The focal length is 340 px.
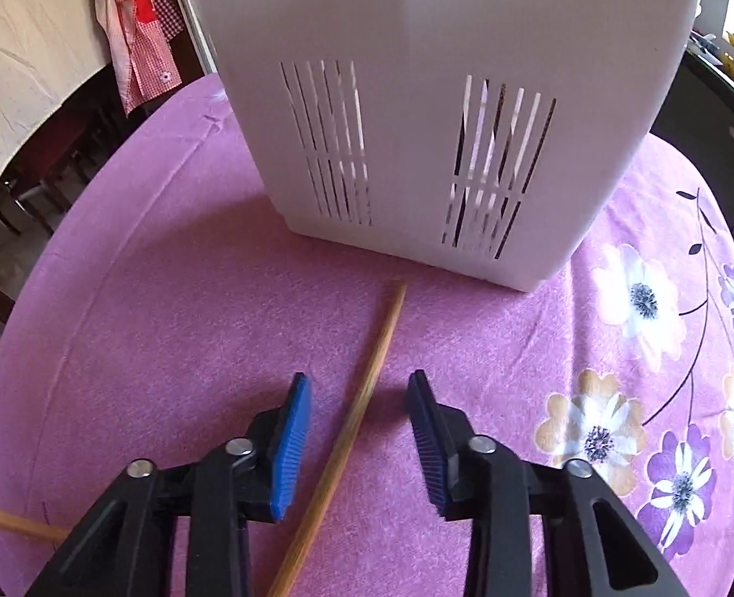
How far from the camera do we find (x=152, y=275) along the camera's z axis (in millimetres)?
168

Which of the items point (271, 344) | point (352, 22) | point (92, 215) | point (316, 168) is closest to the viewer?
point (352, 22)

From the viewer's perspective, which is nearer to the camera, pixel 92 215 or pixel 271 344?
pixel 271 344

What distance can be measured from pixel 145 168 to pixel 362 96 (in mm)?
237

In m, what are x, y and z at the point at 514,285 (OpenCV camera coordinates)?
(0.067, -0.006, 0.144)

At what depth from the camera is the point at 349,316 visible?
0.484ft

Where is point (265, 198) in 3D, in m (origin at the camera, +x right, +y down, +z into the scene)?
(-0.060, -0.060, 0.187)

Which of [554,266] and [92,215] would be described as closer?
[554,266]

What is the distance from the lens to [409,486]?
0.368 ft

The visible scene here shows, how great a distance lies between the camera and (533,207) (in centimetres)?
9.9

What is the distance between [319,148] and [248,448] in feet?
0.323

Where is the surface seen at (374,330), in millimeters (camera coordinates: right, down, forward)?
(3, 13, 144)

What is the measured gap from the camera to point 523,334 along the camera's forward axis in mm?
137

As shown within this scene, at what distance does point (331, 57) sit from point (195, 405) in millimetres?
144

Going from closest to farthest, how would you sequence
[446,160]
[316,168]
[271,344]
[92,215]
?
[446,160] < [316,168] < [271,344] < [92,215]

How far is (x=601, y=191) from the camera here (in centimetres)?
8.1

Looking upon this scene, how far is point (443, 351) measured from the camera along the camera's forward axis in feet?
0.449

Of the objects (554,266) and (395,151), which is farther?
(554,266)

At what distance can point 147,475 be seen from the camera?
0.061m

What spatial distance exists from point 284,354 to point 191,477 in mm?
77

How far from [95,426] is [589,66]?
9.57 inches

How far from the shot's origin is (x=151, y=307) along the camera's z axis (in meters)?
0.157

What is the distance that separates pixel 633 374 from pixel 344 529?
148 millimetres
